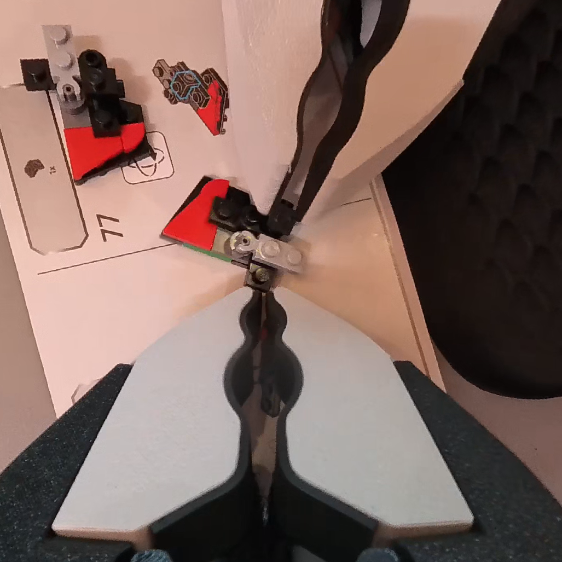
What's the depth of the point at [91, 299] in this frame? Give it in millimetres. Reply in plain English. The camera sees the point at [91, 299] at a depth of 136 millimetres.
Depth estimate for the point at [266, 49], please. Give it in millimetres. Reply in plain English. The point at [266, 49] has a depth from the camera of 111 millimetres.
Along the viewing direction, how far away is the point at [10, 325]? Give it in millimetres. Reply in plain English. Looking through the camera, the point at [10, 325] is about 129 millimetres away.
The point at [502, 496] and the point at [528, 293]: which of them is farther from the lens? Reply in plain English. Between the point at [502, 496] and the point at [528, 293], the more distant from the lens is the point at [528, 293].
